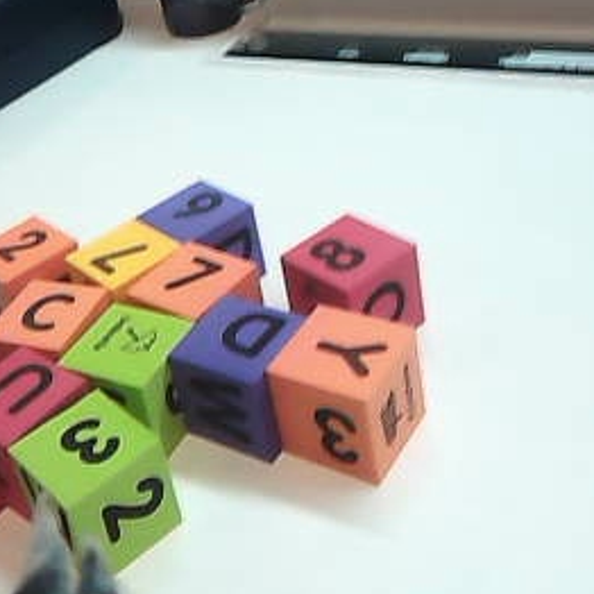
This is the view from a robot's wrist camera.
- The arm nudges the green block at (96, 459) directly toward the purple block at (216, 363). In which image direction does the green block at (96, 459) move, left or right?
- Right.
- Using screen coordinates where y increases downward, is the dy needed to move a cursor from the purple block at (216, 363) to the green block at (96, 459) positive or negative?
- Positive.
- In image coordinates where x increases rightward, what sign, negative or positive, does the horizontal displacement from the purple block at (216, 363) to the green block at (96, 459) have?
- Negative.
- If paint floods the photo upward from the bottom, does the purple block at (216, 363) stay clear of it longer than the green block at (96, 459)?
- Yes.
